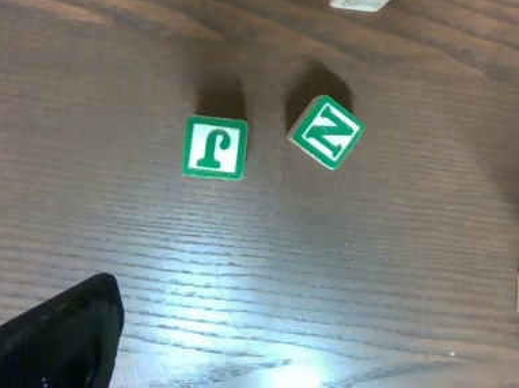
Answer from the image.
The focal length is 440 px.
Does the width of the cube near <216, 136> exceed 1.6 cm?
Yes
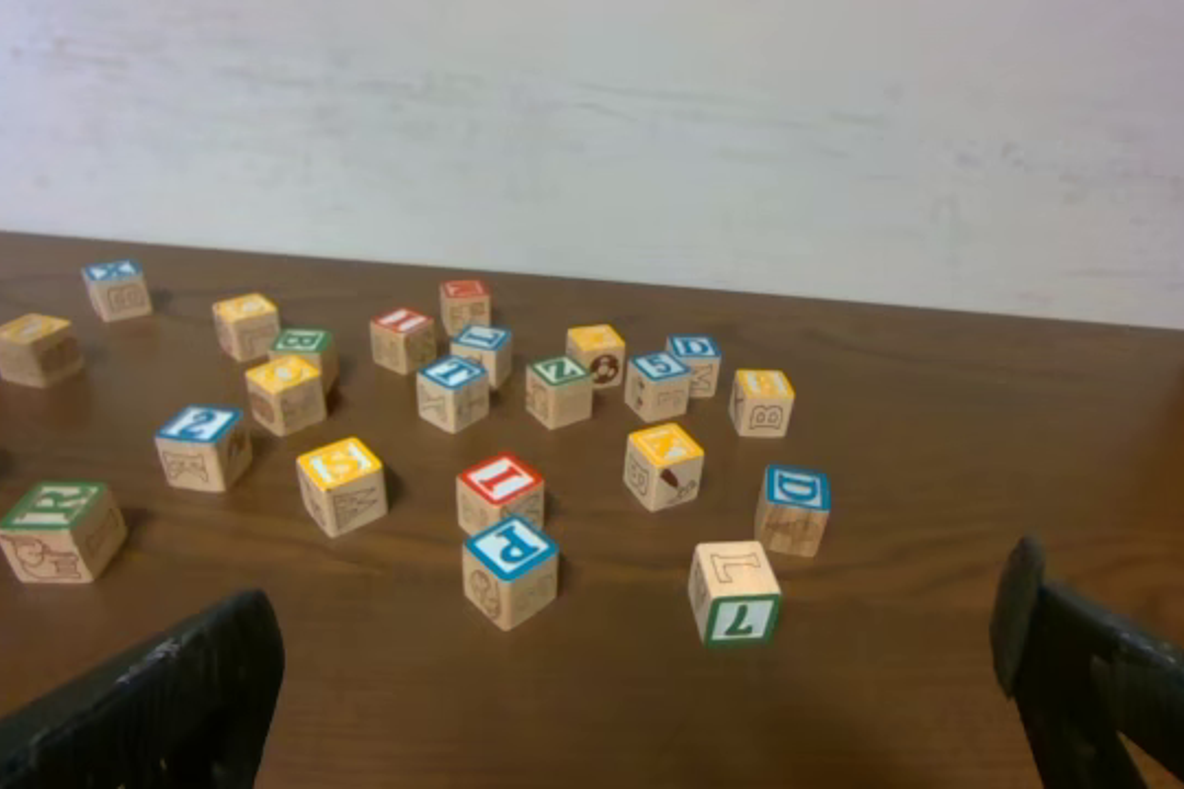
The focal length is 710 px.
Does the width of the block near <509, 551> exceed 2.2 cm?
Yes
